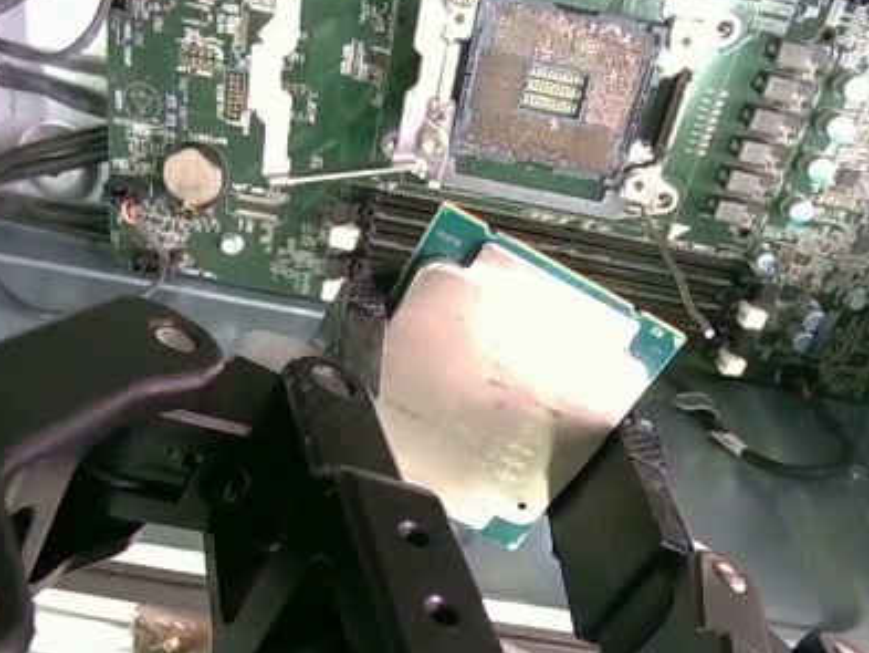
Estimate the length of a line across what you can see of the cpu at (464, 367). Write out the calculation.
True size ≈ 4.2 cm
Edges: (388, 324), (597, 444)
Apparent size = √((597 − 388)² + (444 − 324)²) = 241 px
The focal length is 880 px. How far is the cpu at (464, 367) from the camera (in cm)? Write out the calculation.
Depth = focal length × true size / apparent size = 880 × 4.2 / 241 = 15.3 cm
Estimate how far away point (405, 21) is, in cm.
27.1
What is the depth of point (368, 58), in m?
0.278
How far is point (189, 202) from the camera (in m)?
0.301
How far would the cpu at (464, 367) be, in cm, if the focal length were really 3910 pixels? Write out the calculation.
Depth = focal length × true size / apparent size = 3910 × 4.2 / 241 = 68.1 cm
